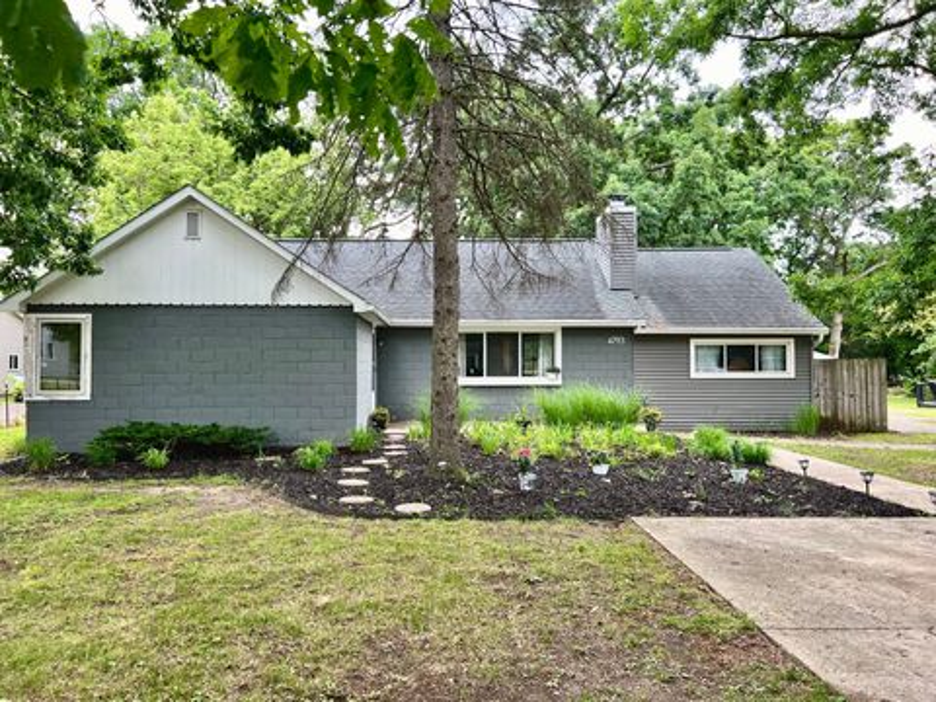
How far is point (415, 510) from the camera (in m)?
6.096
